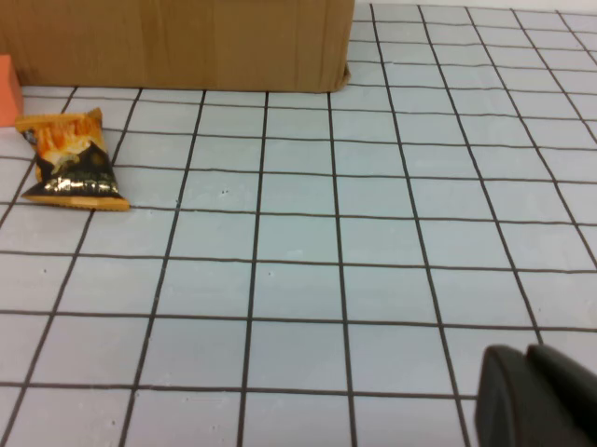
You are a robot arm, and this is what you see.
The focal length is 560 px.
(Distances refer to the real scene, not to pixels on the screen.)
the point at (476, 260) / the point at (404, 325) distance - 3 inches.
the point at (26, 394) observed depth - 10 inches.
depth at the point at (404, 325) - 11 inches.
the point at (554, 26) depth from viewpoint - 22 inches.
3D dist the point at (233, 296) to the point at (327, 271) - 2 inches.
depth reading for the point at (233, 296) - 12 inches.
